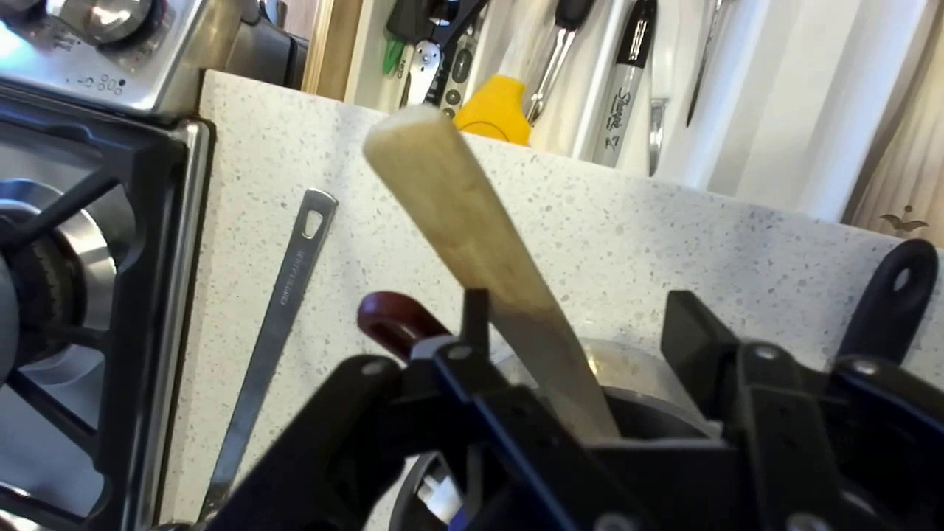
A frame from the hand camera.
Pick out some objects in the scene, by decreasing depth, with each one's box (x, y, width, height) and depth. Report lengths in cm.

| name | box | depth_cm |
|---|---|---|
| metal utensil | [526, 0, 69, 125] | 42.6 |
| metal utensil | [649, 0, 33, 176] | 42.5 |
| white drawer organizer | [345, 0, 594, 221] | 41.9 |
| yellow plastic tool | [454, 74, 77, 72] | 40.9 |
| gas stove | [0, 90, 212, 441] | 37.4 |
| metal utensil | [198, 189, 140, 332] | 34.0 |
| gas stove | [0, 0, 308, 122] | 31.5 |
| black handle utensil | [837, 239, 101, 125] | 26.8 |
| wooden spatula | [364, 106, 255, 334] | 12.6 |

